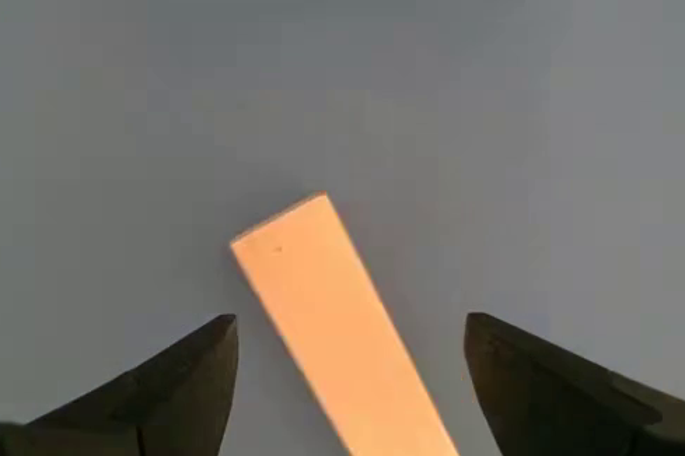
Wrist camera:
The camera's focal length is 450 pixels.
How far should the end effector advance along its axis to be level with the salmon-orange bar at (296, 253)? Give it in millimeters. 27 mm
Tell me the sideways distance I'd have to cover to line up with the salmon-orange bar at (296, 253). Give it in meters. left by 0.013 m
